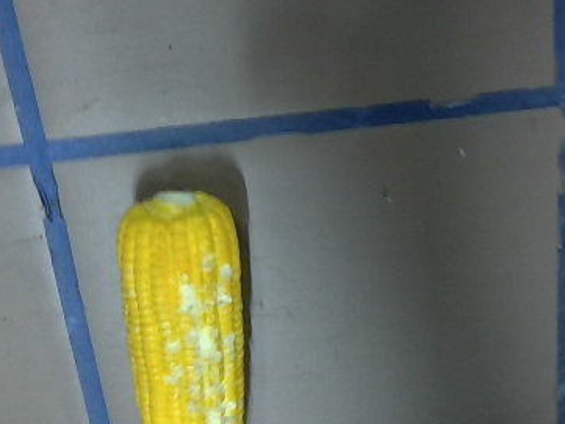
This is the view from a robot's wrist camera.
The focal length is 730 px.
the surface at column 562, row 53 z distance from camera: 31.8 centimeters
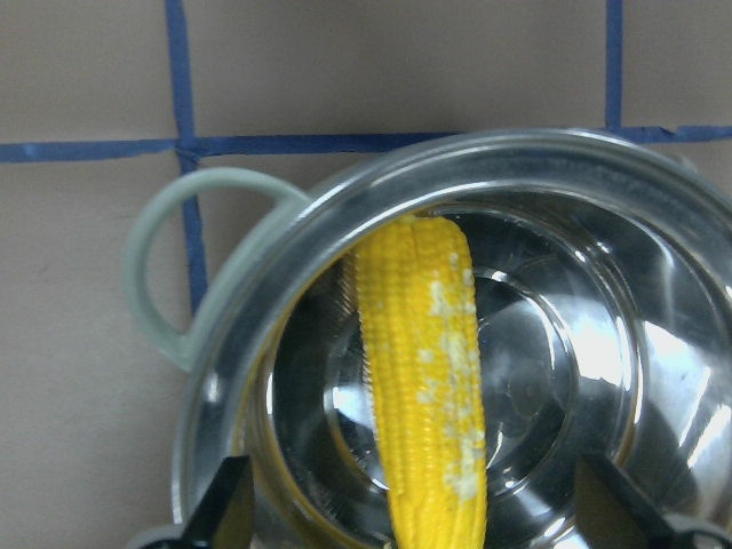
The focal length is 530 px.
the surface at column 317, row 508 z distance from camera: 25.3 centimeters
